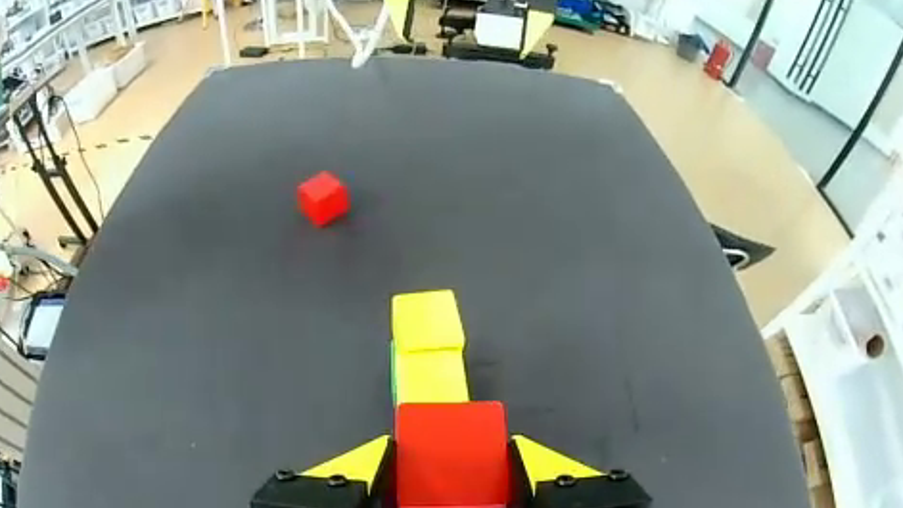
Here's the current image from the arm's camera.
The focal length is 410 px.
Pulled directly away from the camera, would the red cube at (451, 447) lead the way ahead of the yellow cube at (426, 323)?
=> no
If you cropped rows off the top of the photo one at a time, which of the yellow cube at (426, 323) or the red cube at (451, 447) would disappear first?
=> the yellow cube
